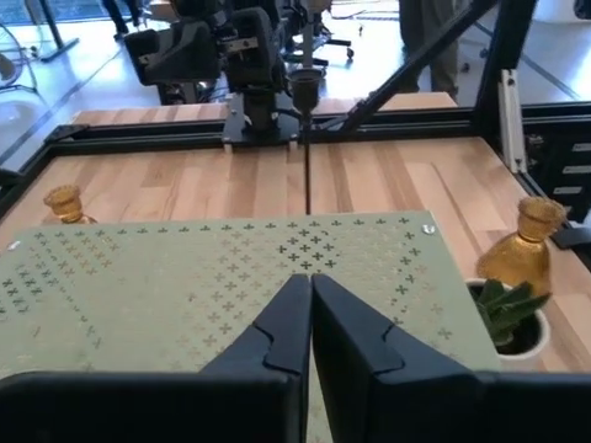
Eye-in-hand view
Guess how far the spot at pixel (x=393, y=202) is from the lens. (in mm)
554 mm

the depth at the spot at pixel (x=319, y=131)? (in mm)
675 mm

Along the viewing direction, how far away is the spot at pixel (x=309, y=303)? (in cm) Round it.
9 cm

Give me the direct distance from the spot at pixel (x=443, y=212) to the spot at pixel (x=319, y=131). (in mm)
252 mm

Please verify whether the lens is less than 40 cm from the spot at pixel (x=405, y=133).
no

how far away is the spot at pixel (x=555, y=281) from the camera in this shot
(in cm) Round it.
44 cm

